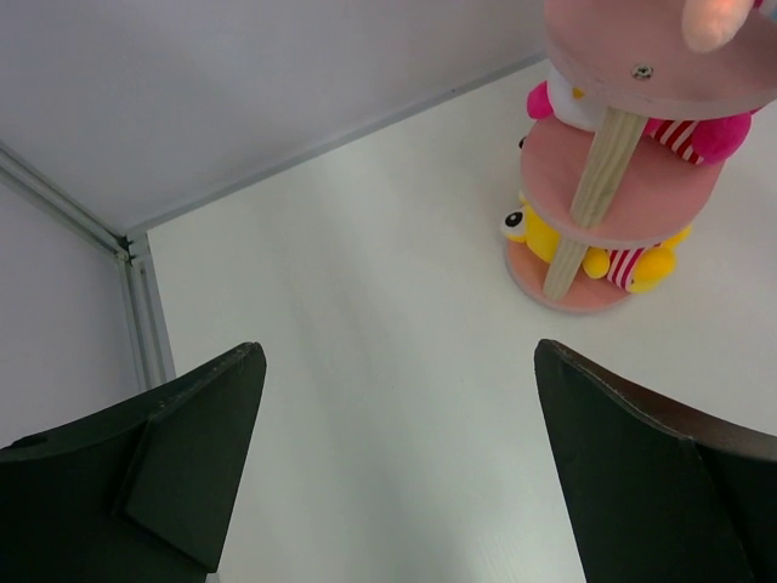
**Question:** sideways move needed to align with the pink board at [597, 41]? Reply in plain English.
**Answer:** Maybe 12.9 cm right.

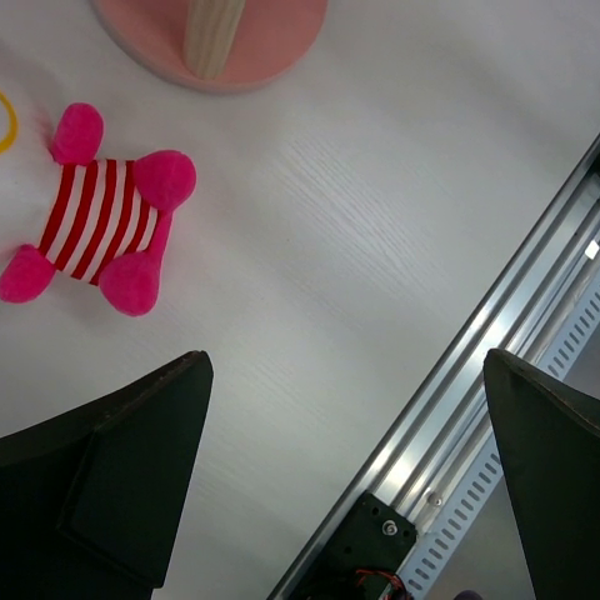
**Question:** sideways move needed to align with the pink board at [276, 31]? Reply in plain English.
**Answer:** Maybe 5.5 cm left.

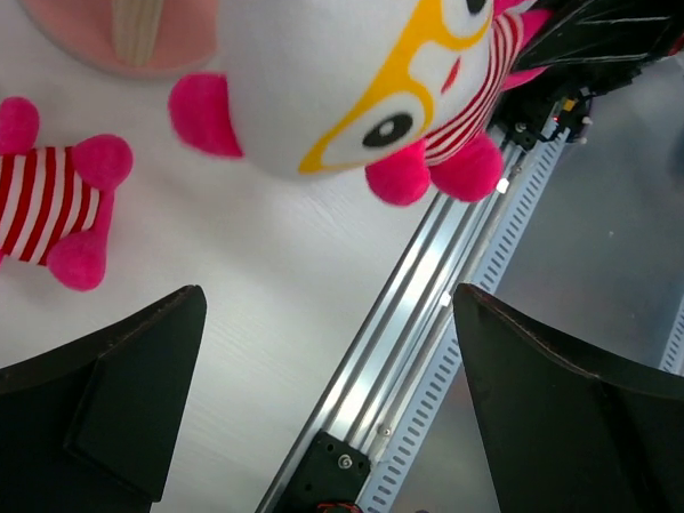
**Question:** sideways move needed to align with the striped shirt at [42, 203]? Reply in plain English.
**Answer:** Maybe 18.6 cm left.

